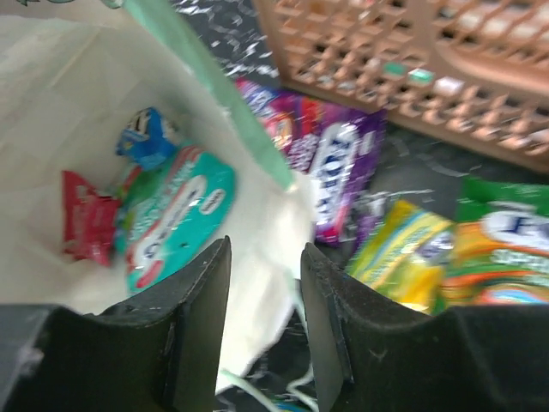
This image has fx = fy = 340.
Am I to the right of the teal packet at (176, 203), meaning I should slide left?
Yes.
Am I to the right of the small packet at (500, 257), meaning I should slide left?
No.
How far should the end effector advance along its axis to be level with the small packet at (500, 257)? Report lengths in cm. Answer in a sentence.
Only counting the approach direction, the small packet at (500, 257) is forward of the fingertip plane by 2.3cm.
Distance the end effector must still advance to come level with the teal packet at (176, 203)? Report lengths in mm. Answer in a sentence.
In the pointing direction, the distance still to close between the jaws and the teal packet at (176, 203) is 93mm.
